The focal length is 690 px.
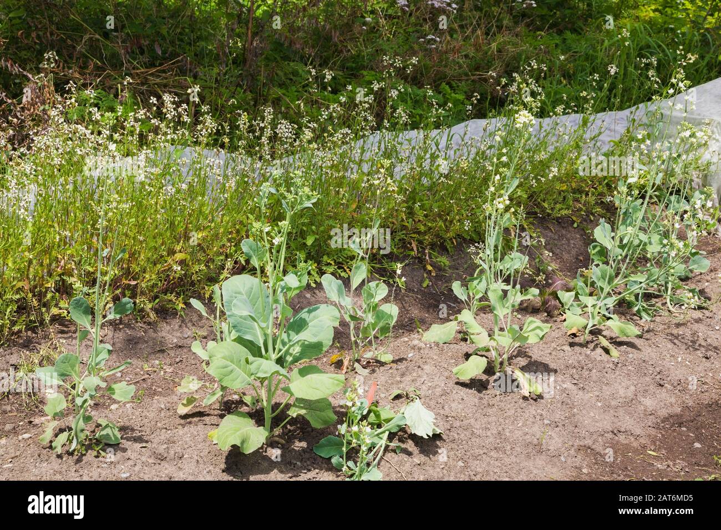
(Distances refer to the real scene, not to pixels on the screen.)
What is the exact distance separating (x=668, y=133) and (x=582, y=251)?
1.58m

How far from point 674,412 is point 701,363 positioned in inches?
19.7

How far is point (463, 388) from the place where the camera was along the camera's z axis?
3.09 metres

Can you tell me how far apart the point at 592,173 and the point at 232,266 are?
2.88 metres

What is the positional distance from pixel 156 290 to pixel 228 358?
4.28 ft

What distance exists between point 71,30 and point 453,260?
431 centimetres

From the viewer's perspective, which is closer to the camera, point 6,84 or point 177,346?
point 177,346

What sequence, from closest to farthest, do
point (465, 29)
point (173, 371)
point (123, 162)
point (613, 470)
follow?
point (613, 470)
point (173, 371)
point (123, 162)
point (465, 29)

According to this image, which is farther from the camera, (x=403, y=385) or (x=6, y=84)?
(x=6, y=84)

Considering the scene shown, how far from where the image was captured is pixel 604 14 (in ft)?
26.8

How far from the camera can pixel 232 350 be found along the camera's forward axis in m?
2.49

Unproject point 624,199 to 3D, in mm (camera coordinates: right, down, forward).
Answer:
(1450, -361, 3771)

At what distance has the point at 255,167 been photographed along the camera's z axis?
4.49m

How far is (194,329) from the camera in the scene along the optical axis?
3.55 metres

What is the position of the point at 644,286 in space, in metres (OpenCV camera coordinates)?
(1.64, 0.13, 3.97)

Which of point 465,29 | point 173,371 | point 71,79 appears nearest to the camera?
point 173,371

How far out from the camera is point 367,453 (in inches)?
103

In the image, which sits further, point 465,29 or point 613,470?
point 465,29

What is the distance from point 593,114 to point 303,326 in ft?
13.4

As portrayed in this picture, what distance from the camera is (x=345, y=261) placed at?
4133mm

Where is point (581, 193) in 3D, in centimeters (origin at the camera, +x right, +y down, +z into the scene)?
(168, -54, 521)

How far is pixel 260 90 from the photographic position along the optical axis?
246 inches

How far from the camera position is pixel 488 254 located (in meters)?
3.37
